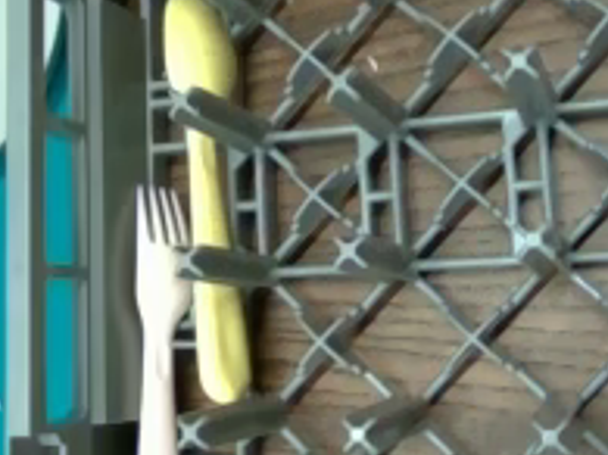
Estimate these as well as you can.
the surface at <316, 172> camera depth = 39.5 cm.
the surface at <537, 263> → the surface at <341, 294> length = 7.2 cm.
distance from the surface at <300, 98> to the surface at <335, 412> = 12.0 cm.
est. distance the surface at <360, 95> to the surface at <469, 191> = 5.3 cm.
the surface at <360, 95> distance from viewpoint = 36.1 cm.
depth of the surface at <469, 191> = 37.3 cm.
